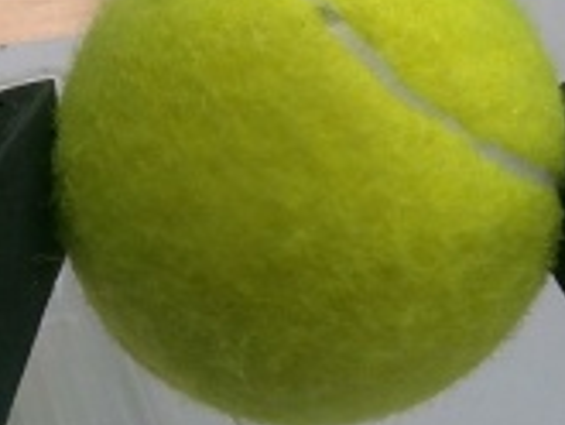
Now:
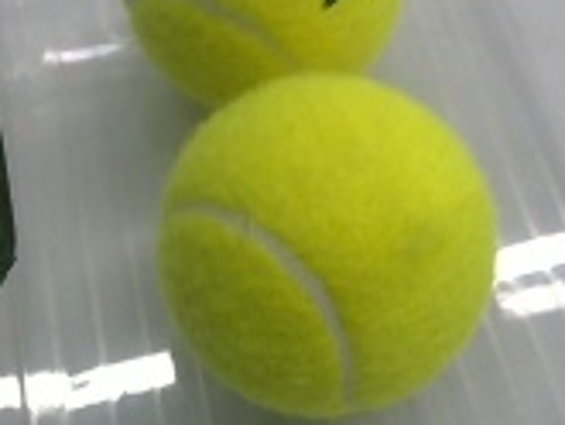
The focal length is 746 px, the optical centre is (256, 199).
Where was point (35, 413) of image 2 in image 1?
out of view
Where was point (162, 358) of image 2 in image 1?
out of view
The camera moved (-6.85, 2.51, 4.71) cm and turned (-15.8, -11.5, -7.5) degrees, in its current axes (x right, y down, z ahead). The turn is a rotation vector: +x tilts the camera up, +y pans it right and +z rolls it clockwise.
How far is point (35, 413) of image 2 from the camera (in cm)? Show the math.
Same point in image 1: out of view, so can't triangulate
Depth by eye ≈ 16.6 cm
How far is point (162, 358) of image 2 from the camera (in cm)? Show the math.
Same point in image 1: out of view, so can't triangulate
Depth by eye ≈ 17.4 cm
